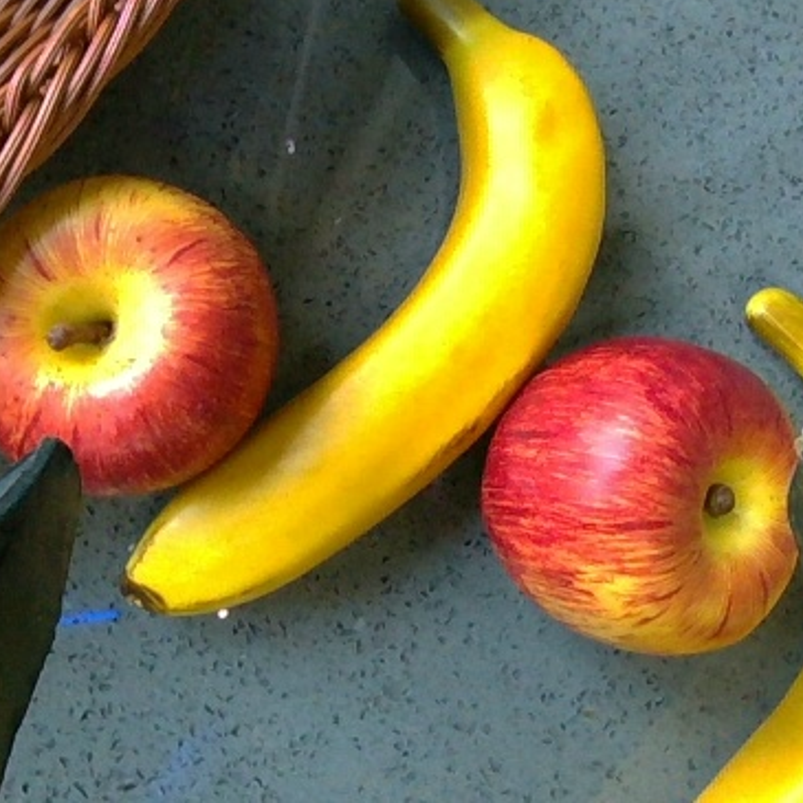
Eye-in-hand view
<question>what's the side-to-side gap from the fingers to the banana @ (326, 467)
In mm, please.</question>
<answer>Just about 14 mm left.</answer>
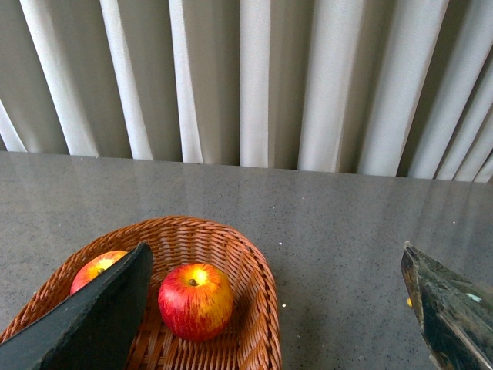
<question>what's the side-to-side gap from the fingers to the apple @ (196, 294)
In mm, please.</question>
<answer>Just about 55 mm left.</answer>
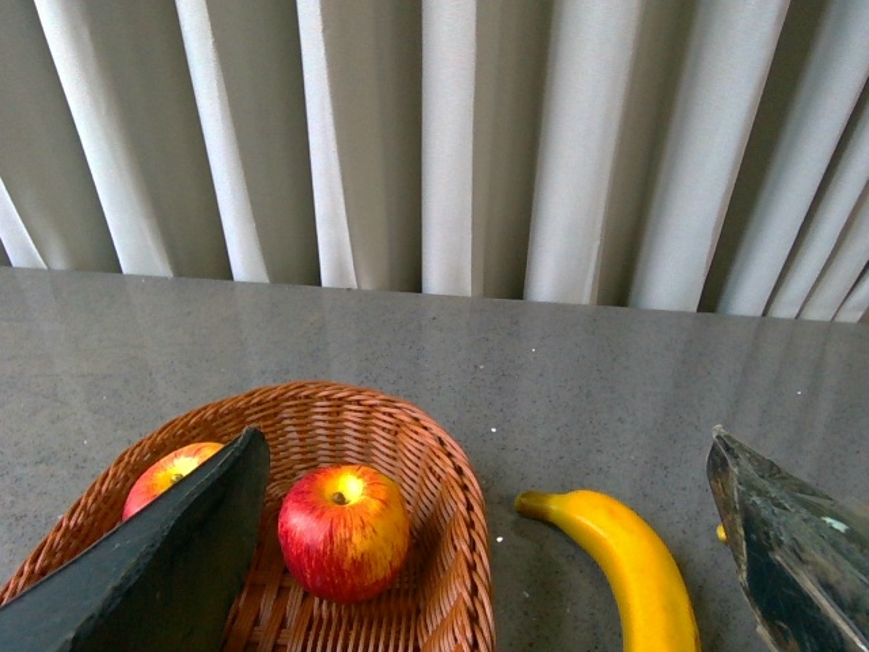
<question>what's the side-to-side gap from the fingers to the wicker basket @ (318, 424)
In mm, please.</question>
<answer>Just about 95 mm left.</answer>
